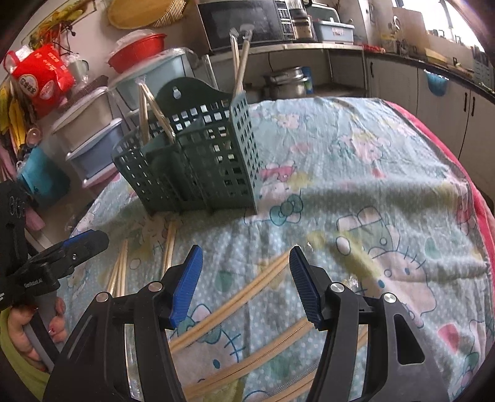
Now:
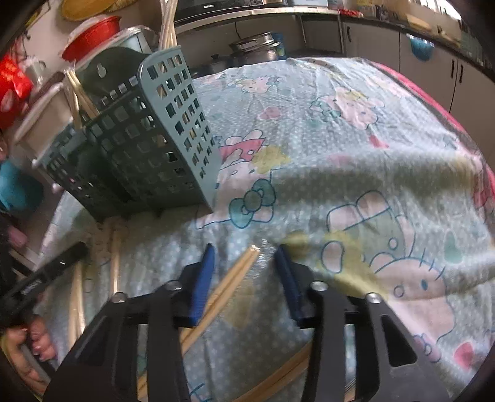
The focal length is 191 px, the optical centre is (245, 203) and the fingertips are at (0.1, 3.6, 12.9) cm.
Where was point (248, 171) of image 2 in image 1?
[284, 188]
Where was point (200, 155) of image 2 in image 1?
[253, 172]
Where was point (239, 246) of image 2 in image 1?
[276, 237]
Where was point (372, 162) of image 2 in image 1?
[370, 187]
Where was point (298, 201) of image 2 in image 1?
[317, 210]
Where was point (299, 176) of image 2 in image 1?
[319, 194]
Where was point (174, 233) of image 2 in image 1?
[226, 225]
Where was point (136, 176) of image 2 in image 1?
[204, 180]
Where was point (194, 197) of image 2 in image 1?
[245, 202]
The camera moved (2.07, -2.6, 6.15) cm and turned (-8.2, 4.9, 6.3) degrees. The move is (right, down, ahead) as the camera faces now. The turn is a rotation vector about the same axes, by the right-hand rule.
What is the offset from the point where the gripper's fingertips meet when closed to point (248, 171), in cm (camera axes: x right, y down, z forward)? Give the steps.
In image 1: (284, 188)
Lens distortion: small
With the camera's turn undone = (284, 188) rotated by (8.2, -4.9, -6.3) degrees = (265, 157)
Disparity in x = 265 − 248 = 17 px
Pixels from centre = 265 − 245 = 20 px
Depth = (focal length × move right − pixels from centre × move ahead) ÷ disparity = (191 × 2.07 − 20 × 6.15) ÷ 17 = (395.37 − 123) ÷ 17 = 272.37 ÷ 17 = 16.0 cm
Right of the camera = (x − centre x) × depth ÷ focal length = (248 − 245) × 16.0 ÷ 191 = 0.3 cm
Down from the camera = (y − centre y) × depth ÷ focal length = (171 − 203) × 16.0 ÷ 191 = -2.7 cm
From the fingertips = (right, down, depth) − fingertips = (0.3, -2.7, 16.0) − (0.1, 3.6, 12.9) = (0.2, -6.3, 3.1) cm
Would closing now pinch that exact spot? no
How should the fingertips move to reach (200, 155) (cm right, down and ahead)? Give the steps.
In image 1: (253, 172)
Lens distortion: small
With the camera's turn undone = (253, 172) rotated by (8.2, -4.9, -6.3) degrees = (232, 143)
Disparity in x = 232 − 200 = 32 px
Pixels from centre = 232 − 245 = -13 px
Depth = (focal length × move right − pixels from centre × move ahead) ÷ disparity = (191 × 2.07 − (-13) × 6.15) ÷ 32 = (395.37 − (-79.95)) ÷ 32 = 475.32 ÷ 32 = 14.9 cm
Right of the camera ≈ -3.6 cm
Down from the camera ≈ -3.9 cm
From the fingertips = (right, down, depth) − fingertips = (-3.6, -3.9, 14.9) − (0.1, 3.6, 12.9) = (-3.7, -7.5, 2.0) cm
Would closing now pinch that exact spot? no
